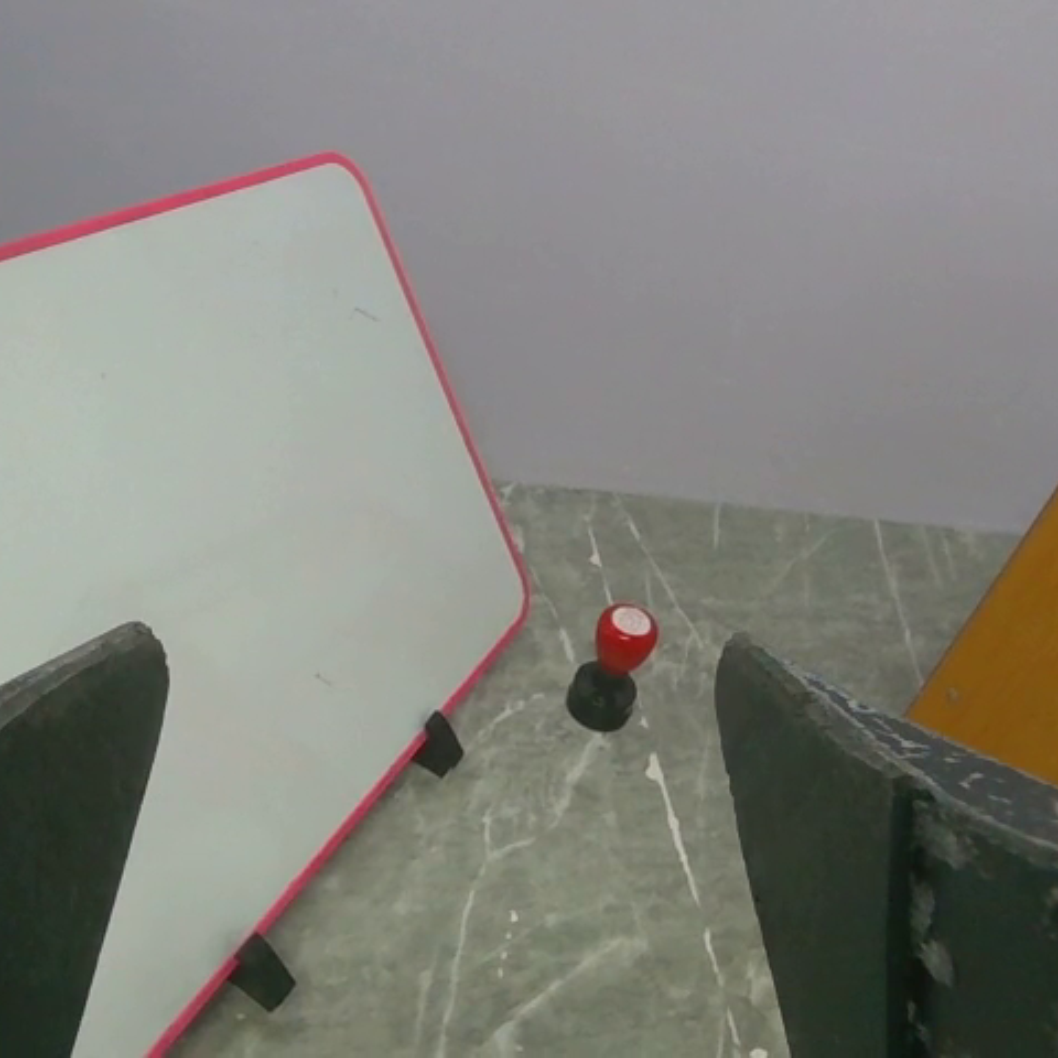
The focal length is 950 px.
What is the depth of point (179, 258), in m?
0.42
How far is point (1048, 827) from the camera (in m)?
0.07
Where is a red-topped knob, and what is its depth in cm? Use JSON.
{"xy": [624, 627], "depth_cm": 54.6}
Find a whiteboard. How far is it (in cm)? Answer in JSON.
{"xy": [104, 428], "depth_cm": 38.3}
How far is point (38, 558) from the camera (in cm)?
35.6
